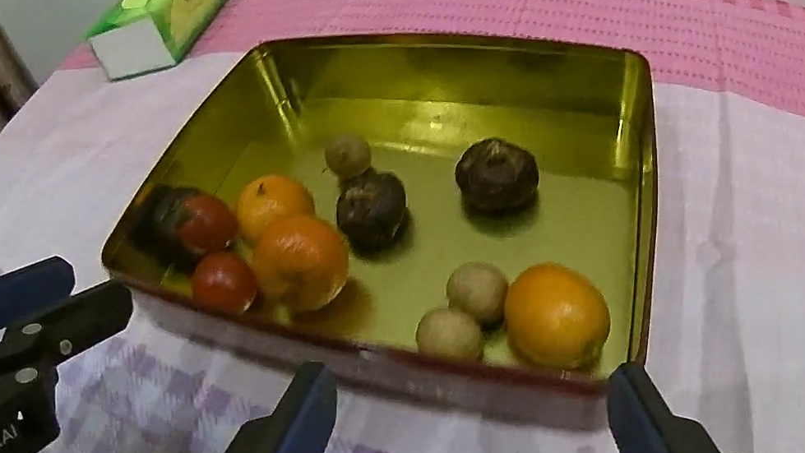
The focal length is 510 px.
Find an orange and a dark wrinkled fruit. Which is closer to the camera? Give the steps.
Orange: pixel (557, 317), depth ≈ 17.4 cm
Dark wrinkled fruit: pixel (494, 173), depth ≈ 23.2 cm
Comparison: 17.4 < 23.2
Closer: orange
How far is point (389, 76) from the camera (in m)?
0.290
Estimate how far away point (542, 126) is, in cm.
27.9
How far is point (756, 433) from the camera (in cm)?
16.4
